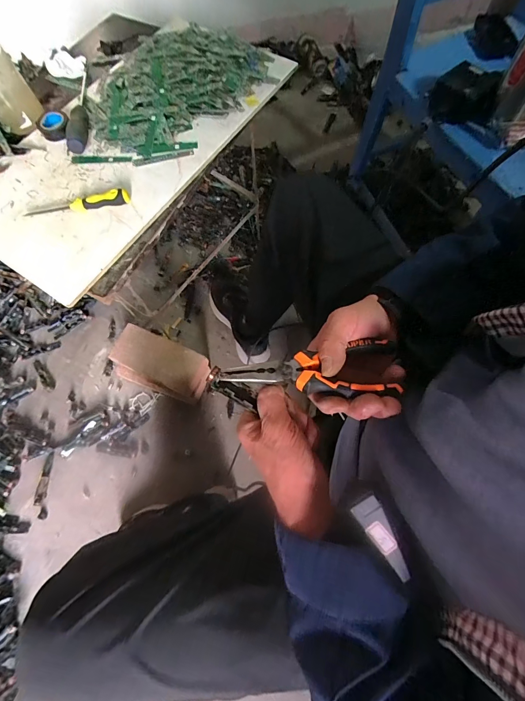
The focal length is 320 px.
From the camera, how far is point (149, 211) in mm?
465

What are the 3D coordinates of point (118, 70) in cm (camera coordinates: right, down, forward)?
(-24.3, -47.4, 52.0)

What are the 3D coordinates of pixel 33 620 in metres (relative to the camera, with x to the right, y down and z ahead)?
(-0.198, 0.231, 0.297)

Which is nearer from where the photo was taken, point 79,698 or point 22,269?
point 79,698

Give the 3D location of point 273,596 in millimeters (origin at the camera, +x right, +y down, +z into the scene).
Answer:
(10, 228, 318)

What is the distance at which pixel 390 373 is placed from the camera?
0.284 meters

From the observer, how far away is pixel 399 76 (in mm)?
529

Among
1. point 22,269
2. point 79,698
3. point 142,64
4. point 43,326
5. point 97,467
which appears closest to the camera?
point 79,698

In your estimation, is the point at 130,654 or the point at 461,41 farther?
the point at 461,41

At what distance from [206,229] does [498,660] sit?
3.180ft

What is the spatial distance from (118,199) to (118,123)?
152mm

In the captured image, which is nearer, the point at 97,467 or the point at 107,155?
the point at 107,155

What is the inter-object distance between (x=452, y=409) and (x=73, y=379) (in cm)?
85.5

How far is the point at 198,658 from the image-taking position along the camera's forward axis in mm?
295

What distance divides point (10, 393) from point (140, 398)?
31.5 cm

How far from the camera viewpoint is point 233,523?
384 mm

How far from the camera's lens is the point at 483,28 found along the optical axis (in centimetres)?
49.4

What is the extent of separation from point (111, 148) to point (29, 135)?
0.134 meters

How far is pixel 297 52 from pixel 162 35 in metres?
0.561

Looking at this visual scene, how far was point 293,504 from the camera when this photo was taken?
0.865 ft

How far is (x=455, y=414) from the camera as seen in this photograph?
26.6cm

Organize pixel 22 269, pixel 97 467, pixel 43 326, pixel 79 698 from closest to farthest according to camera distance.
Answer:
pixel 79 698 → pixel 22 269 → pixel 97 467 → pixel 43 326

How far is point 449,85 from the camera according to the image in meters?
0.461
